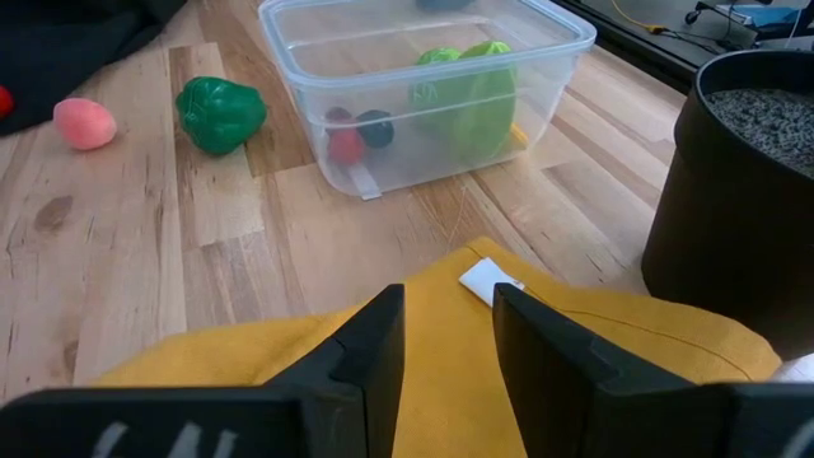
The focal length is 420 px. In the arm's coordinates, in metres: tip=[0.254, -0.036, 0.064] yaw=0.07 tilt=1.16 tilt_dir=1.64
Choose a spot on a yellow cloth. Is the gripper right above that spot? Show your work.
Yellow cloth: pixel (455, 417)
Going straight down, the gripper lands at: (437, 417)
Gap right in the picture ≈ 0.007 m
Gap up in the picture ≈ 0.001 m
Picture right, in the arm's axes = (cos(yaw), sin(yaw)) = (cos(0.07), sin(0.07)) = (0.998, 0.070)
Picture up, in the arm's axes = (-sin(yaw), cos(yaw)) = (-0.070, 0.998)
Move = gap right · picture right + gap up · picture up = 0.007 · (0.998, 0.070) + 0.001 · (-0.070, 0.998) = (0.007, 0.001) m
Goal = tip + move = (0.254, -0.036) + (0.007, 0.001) = (0.261, -0.035) m
Length of the move = √(0.007² + 0.001²) = 0.007 m
Lined up (within 0.02 m)? 0.007 < 0.02, so yes
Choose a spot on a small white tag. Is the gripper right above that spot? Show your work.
Small white tag: pixel (485, 274)
Going straight down, the gripper lands at: (437, 417)
Gap right in the picture ≈ 0.023 m
Gap up in the picture ≈ 0.062 m
Picture right, in the arm's axes = (cos(yaw), sin(yaw)) = (cos(0.07), sin(0.07)) = (0.998, 0.070)
Picture up, in the arm's axes = (-sin(yaw), cos(yaw)) = (-0.070, 0.998)
Move = gap right · picture right + gap up · picture up = 0.023 · (0.998, 0.070) + 0.062 · (-0.070, 0.998) = (0.019, 0.063) m
Goal = tip + move = (0.254, -0.036) + (0.019, 0.063) = (0.273, 0.027) m
Length of the move = √(0.019² + 0.063²) = 0.066 m
Lined up (within 0.02 m)? 0.066 ≥ 0.02, so no
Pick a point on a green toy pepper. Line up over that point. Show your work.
Green toy pepper: pixel (221, 107)
Going straight down, the gripper lands at: (437, 417)
Gap right in the picture ≈ -0.127 m
Gap up in the picture ≈ 0.171 m
Picture right, in the arm's axes = (cos(yaw), sin(yaw)) = (cos(0.07), sin(0.07)) = (0.998, 0.070)
Picture up, in the arm's axes = (-sin(yaw), cos(yaw)) = (-0.070, 0.998)
Move = gap right · picture right + gap up · picture up = -0.127 · (0.998, 0.070) + 0.171 · (-0.070, 0.998) = (-0.139, 0.162) m
Goal = tip + move = (0.254, -0.036) + (-0.139, 0.162) = (0.115, 0.126) m
Length of the move = √((-0.139)² + 0.162²) = 0.213 m
Lined up already (within 0.02 m)? 0.213 ≥ 0.02, so no
